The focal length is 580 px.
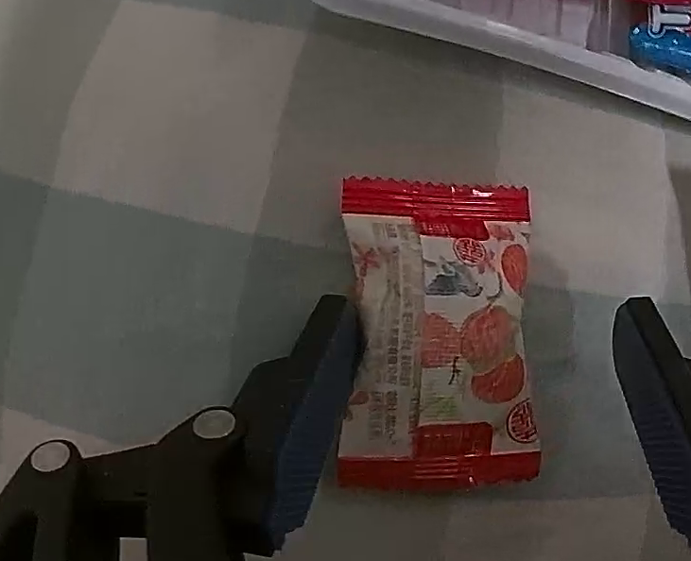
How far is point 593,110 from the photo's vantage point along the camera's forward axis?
0.478 ft

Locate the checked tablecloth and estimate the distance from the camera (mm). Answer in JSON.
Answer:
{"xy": [30, 88], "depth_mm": 129}

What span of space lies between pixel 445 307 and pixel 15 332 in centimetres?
9.8

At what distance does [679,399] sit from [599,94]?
100 millimetres

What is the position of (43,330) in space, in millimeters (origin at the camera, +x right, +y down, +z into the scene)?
(-69, 14, 122)

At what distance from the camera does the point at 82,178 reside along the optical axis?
128 millimetres

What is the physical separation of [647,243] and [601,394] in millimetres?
43

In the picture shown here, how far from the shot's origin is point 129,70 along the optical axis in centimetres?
13.3

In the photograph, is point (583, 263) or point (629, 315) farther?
point (583, 263)

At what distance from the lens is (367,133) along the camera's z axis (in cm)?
13.8

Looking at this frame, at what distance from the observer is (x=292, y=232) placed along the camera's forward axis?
0.434 ft

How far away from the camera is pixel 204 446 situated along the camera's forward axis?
8.1 cm

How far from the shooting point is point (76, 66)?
13.1cm

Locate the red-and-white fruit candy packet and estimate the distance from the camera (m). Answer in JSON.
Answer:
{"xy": [437, 343], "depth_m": 0.121}

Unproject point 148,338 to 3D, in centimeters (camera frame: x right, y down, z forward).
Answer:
(-4.3, 1.4, 12.5)

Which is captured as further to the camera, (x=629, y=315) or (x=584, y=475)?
(x=584, y=475)

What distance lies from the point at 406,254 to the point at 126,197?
0.065 metres

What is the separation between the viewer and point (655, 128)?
0.484 ft
